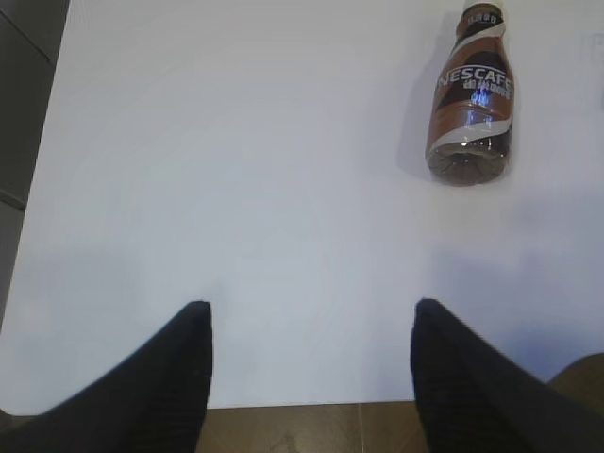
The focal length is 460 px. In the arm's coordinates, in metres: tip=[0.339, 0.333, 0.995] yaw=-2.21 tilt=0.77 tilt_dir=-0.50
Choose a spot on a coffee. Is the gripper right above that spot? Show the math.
Coffee: at (473, 94)
Spot straight below the gripper: (351, 378)
Error right in the picture ≈ 0.095 m
Error up in the picture ≈ 0.186 m
Picture right, in the arm's axes = (cos(yaw), sin(yaw)) = (cos(-2.21), sin(-2.21)) = (-0.597, -0.803)
Picture up, in the arm's axes = (-sin(yaw), cos(yaw)) = (0.803, -0.597)
Move = error right * picture right + error up * picture up = 0.095 * (-0.597, -0.803) + 0.186 * (0.803, -0.597) = (0.093, -0.187) m
Target = tip + move = (0.339, 0.333) + (0.093, -0.187) = (0.432, 0.146) m
Distance to move = sqrt(0.093^2 + (-0.187)^2) = 0.209 m
Lined up (within 0.02 m)? 0.209 >= 0.02, so no
